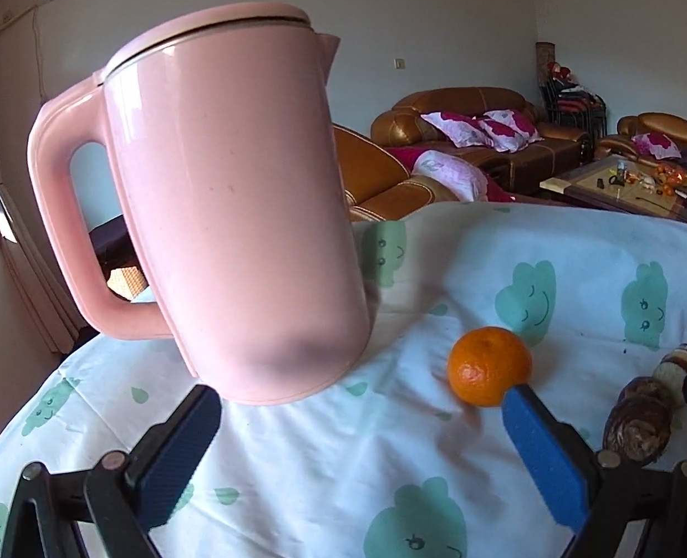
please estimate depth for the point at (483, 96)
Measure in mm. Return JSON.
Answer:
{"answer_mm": 2557}
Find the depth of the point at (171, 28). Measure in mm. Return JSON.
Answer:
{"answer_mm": 101}
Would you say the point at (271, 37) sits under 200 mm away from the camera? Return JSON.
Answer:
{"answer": true}
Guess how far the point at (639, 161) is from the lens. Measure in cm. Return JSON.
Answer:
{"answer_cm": 206.8}
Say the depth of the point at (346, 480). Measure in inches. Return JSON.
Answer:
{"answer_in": 5.6}
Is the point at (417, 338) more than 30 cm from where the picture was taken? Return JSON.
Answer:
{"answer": false}
